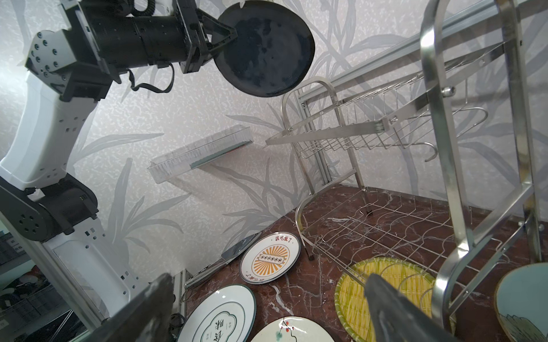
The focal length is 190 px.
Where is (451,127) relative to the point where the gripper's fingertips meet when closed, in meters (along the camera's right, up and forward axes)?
(0.184, 0.092, 0.096)

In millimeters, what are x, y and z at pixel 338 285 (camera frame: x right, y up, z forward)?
(149, -221, 399)

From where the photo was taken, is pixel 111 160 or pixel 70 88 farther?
pixel 111 160

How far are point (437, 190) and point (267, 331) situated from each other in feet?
1.87

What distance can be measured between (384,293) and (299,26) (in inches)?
16.63

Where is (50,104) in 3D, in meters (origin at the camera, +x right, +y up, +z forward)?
(-0.301, 0.089, 0.268)

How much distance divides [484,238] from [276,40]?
0.41 metres

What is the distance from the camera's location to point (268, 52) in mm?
362

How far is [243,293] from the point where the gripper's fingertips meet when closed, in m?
0.47

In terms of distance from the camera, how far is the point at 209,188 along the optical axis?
2.536ft

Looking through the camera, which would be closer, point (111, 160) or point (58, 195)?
point (58, 195)

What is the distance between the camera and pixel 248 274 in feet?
1.84

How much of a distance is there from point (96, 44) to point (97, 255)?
13.31 inches

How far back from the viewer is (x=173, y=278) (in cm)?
72.6

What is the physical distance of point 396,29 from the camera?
474 mm

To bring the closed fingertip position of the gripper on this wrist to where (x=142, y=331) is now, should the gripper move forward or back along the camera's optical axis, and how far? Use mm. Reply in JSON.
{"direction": "back", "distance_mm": 22}

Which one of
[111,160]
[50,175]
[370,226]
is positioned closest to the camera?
[50,175]

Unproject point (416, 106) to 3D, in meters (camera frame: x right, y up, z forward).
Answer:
(0.146, 0.060, 0.188)

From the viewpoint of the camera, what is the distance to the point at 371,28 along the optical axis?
20.43 inches

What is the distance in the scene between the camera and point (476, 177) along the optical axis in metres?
0.46

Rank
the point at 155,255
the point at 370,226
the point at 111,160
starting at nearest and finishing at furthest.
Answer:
the point at 370,226, the point at 111,160, the point at 155,255

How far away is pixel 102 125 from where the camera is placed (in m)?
0.63

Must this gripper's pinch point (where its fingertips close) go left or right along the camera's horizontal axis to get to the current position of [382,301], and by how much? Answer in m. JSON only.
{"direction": "right", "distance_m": 0.049}

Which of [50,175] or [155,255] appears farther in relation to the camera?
[155,255]

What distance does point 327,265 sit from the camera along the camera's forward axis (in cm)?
48.7

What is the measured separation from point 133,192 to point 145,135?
19.3cm

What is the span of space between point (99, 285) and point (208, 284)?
1.012 feet
